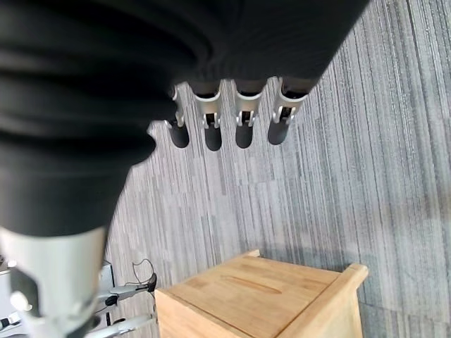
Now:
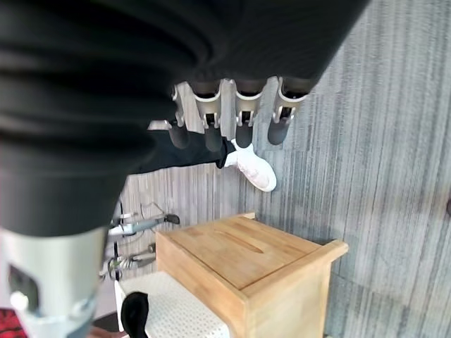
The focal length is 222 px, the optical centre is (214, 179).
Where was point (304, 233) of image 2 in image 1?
[317, 262]
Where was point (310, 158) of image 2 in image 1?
[304, 182]
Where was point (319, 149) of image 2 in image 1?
[311, 173]
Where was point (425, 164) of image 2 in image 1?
[420, 169]
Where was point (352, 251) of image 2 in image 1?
[373, 272]
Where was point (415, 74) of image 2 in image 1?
[385, 90]
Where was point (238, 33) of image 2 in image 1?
on the gripper
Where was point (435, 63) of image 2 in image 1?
[401, 76]
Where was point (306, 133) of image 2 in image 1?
[295, 159]
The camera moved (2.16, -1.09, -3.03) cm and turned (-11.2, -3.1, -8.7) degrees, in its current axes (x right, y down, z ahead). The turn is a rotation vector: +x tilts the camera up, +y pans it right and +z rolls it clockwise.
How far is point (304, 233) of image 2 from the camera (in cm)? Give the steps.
In image 1: (317, 262)
Lens distortion: small
Without the rotation = (317, 262) rotated by (11.2, 3.1, 8.7) degrees = (315, 232)
Parallax in x = 315 - 304 = 11 px
Pixels from centre = 315 - 214 = 101 px
Depth = (focal length · move right - pixels from centre · move ahead) / parallax = (222 · 2.16 - 101 · (-3.03)) / 11 = (479.52 - (-306.03)) / 11 = 785.55 / 11 = 71.4 cm
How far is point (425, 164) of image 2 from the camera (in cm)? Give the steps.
In image 1: (420, 169)
Lens distortion: small
Without the rotation = (420, 169) rotated by (11.2, 3.1, 8.7) degrees = (449, 158)
Parallax in x = 449 - 425 = 24 px
Pixels from centre = 449 - 214 = 235 px
Depth = (focal length · move right - pixels from centre · move ahead) / parallax = (222 · 2.16 - 235 · (-3.03)) / 24 = (479.52 - (-712.05)) / 24 = 1191.57 / 24 = 49.6 cm
